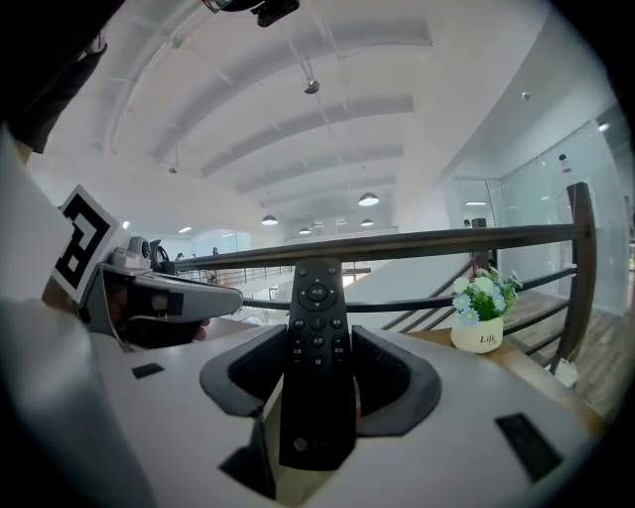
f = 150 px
Input: The spot at <308, 169> or the spot at <314, 155>: which one is nearer the camera?
Output: The spot at <314, 155>.
Input: Work out how far the spot at <314, 155> is from the spot at <220, 327>.
Output: 4.25 m.
Input: Distance of the spot at <414, 262> relative to the spot at <389, 323>?
Output: 0.83 m.
Input: Kindly provide the distance between the spot at <417, 282> and the spot at <293, 233>.
Output: 6.28 m.
